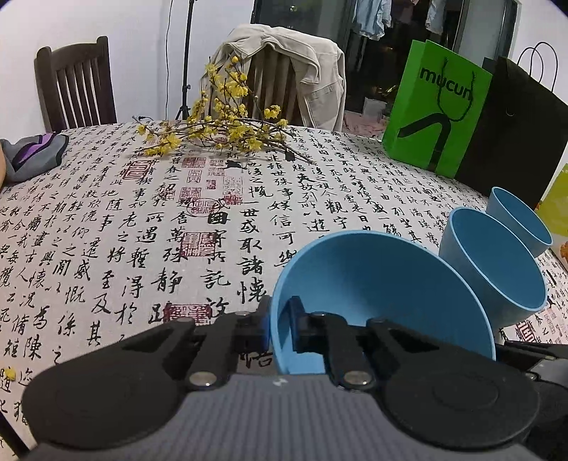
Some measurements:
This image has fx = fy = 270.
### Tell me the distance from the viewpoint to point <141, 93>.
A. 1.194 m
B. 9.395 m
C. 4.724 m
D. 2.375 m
A.

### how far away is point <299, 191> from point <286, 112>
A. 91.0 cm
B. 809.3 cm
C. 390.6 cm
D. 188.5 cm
A.

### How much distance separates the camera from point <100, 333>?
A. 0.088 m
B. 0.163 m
B.

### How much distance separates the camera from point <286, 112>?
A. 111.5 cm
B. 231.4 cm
A.

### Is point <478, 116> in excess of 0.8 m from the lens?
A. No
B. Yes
A.

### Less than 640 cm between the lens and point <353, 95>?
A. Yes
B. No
A.

